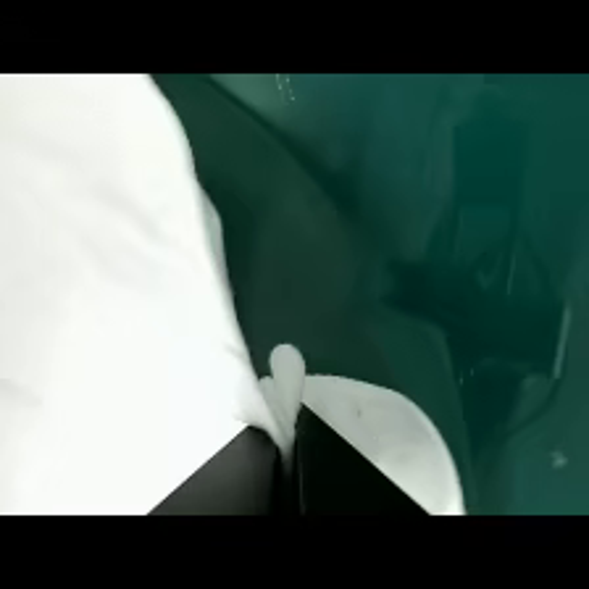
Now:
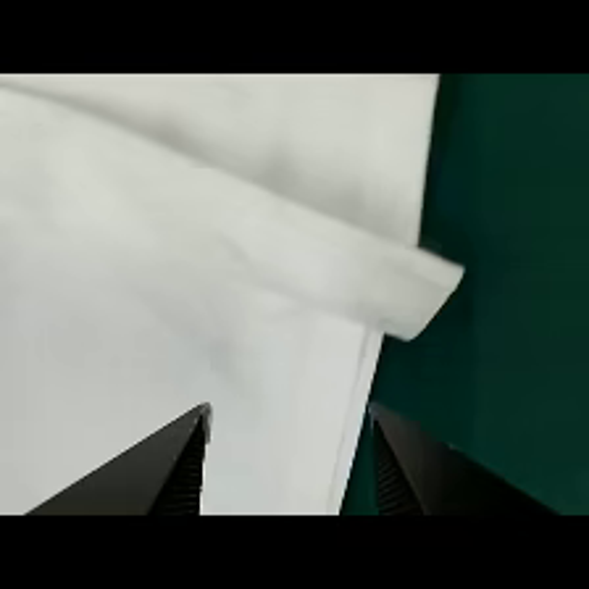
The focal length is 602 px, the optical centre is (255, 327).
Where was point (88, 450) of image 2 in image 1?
out of view
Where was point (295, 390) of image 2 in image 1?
out of view
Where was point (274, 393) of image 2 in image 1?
out of view
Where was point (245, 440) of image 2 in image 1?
out of view
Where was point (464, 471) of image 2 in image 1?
on the gripper
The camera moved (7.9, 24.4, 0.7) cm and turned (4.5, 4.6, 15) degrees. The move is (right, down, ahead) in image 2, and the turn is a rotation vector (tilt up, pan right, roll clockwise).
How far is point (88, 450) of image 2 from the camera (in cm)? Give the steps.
Same point in image 1: out of view, so can't triangulate
Estimated depth ≈ 28.4 cm
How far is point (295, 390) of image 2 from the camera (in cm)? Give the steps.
Same point in image 1: out of view, so can't triangulate
Estimated depth ≈ 26.2 cm
